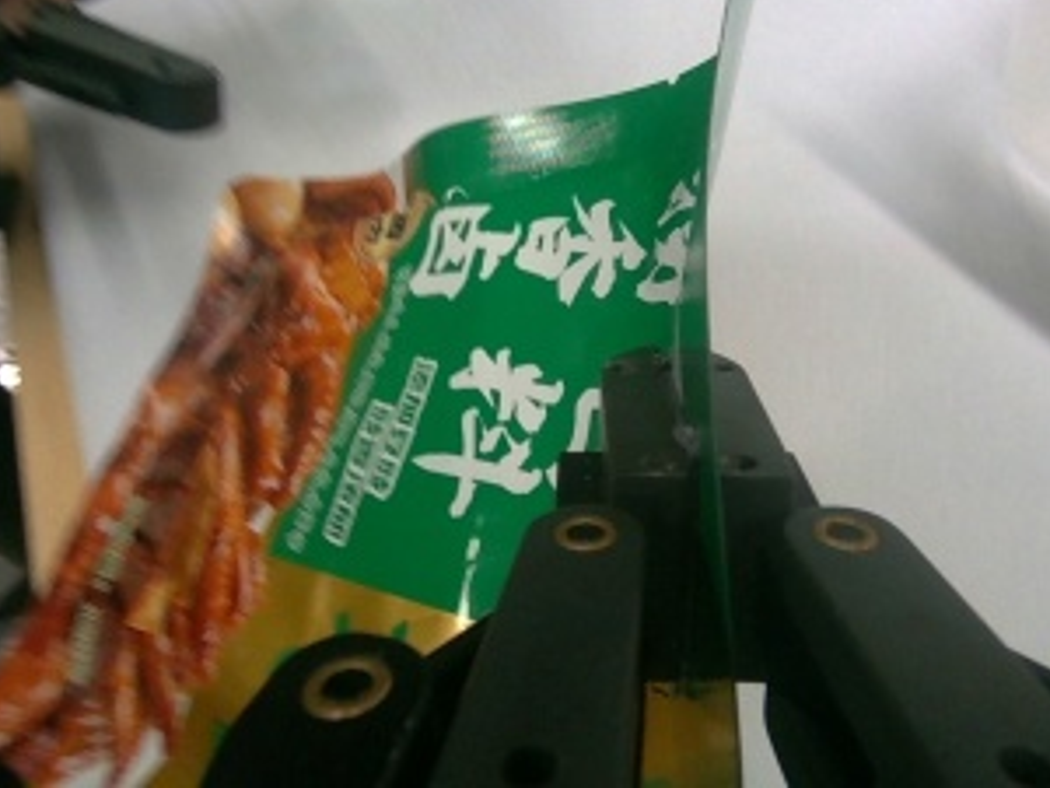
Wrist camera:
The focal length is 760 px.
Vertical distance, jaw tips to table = 6.6 cm
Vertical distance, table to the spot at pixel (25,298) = 0.0 cm
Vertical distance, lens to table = 16.7 cm
